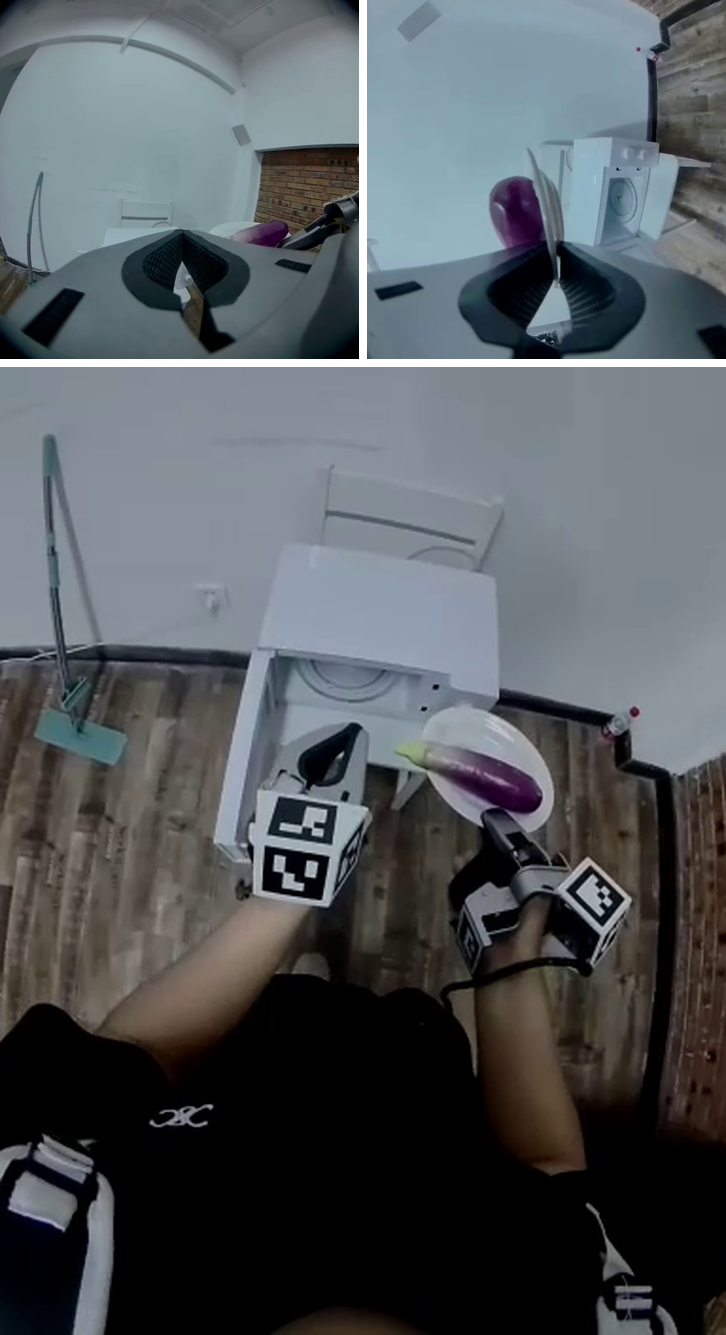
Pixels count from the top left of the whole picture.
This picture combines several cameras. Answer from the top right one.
viewer distance to the eggplant located at (515, 211): 11 centimetres
viewer distance to the spot at (656, 103): 82 centimetres
the spot at (677, 89) depth estimate: 64 centimetres
front-most of the spot at (670, 219), the spot at (651, 194): the spot at (651, 194)
range the spot at (670, 219) to the eggplant located at (515, 211): 99 centimetres
real distance the spot at (677, 89) to the spot at (680, 236): 96 centimetres
camera-to-spot at (682, 103) distance: 64 centimetres
